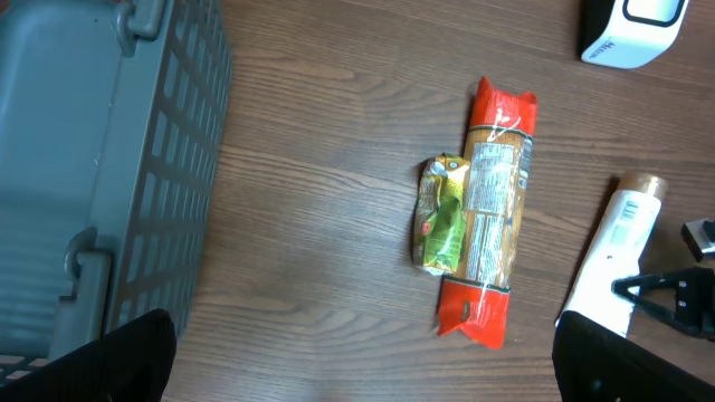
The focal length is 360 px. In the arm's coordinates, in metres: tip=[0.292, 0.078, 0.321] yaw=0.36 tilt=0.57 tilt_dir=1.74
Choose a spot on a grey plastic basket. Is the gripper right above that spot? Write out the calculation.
Grey plastic basket: pixel (140, 44)
Spot straight below the gripper: (322, 259)
Offset right in the image ~ -0.103 m
Offset up in the image ~ 0.123 m
Image right, in the arm's axes = (cos(yaw), sin(yaw)) = (cos(0.36), sin(0.36)) = (0.936, 0.352)
Image up, in the arm's axes = (-sin(yaw), cos(yaw)) = (-0.352, 0.936)
Move = offset right * image right + offset up * image up = -0.103 * (0.936, 0.352) + 0.123 * (-0.352, 0.936) = (-0.140, 0.079) m
New position = tip + move = (0.292, 0.078) + (-0.140, 0.079) = (0.152, 0.157) m
Distance to move = sqrt((-0.140)**2 + 0.079**2) = 0.161 m
Lined up (within 0.02 m)? 0.161 >= 0.02, so no
